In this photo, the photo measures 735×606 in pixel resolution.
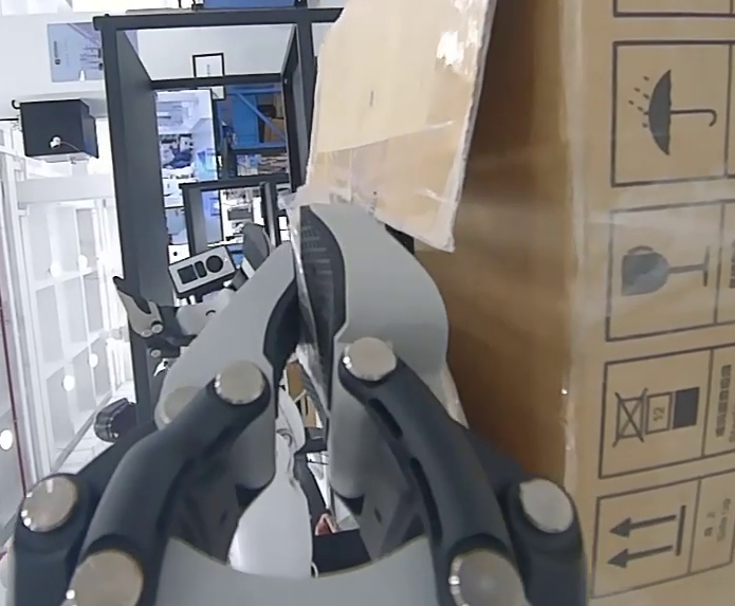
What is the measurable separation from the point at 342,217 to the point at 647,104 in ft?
0.282

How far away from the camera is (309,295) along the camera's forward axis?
0.109 metres

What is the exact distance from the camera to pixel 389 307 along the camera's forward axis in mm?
98

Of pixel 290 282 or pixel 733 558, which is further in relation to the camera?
pixel 733 558

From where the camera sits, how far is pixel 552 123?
131mm

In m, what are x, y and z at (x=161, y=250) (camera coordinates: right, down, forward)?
(-0.407, -0.088, 0.965)

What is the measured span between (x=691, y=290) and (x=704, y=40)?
0.217 ft

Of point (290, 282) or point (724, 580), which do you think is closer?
point (290, 282)

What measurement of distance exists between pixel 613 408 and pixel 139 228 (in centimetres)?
83.0

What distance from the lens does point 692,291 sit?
0.477 ft

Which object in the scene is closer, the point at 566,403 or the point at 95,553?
the point at 95,553

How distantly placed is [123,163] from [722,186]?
841mm

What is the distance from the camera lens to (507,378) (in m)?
0.173

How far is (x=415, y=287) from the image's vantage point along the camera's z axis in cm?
10.1

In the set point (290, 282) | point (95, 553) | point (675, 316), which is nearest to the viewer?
point (95, 553)

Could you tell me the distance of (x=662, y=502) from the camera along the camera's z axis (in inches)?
6.38

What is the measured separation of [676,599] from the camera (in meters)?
0.173

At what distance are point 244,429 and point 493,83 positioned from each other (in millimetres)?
122

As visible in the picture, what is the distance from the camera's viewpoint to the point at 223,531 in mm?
89

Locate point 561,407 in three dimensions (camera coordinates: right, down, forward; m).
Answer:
(0.052, 0.029, 0.150)

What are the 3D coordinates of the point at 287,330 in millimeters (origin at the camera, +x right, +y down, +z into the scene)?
(-17, 7, 107)

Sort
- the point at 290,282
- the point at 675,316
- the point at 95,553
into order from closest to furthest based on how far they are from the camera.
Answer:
the point at 95,553, the point at 290,282, the point at 675,316

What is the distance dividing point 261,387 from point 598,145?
10.2 cm
